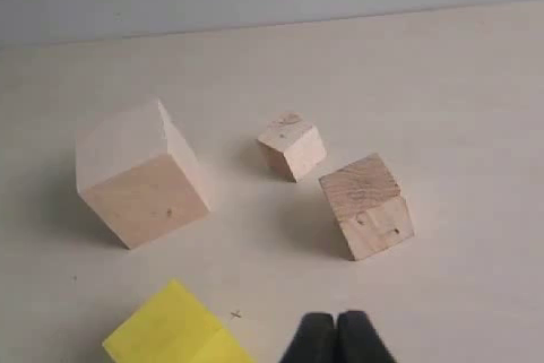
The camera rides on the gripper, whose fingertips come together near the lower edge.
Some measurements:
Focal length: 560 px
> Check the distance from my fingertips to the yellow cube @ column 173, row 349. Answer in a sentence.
It's 243 mm.
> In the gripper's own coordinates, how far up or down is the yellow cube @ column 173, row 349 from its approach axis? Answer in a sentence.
You'd move 129 mm down.
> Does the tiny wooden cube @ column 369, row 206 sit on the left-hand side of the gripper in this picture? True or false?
False
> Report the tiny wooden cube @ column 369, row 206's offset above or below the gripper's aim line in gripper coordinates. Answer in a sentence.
Move 65 mm down.
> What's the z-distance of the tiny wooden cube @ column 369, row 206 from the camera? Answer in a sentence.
That's 383 mm.
